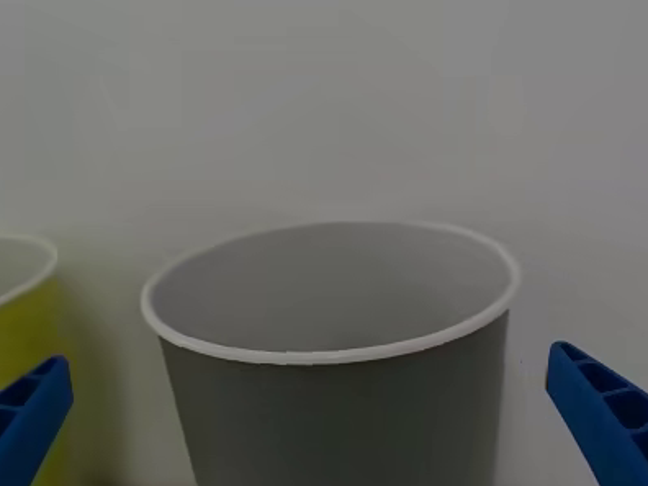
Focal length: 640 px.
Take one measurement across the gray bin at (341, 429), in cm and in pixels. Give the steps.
Physical size: about 16.2 cm
Opposite edges: (192, 463), (493, 463)
Size in the image = 493 - 192 = 301 px
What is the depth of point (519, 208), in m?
0.442
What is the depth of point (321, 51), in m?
0.435
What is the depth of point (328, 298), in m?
0.447
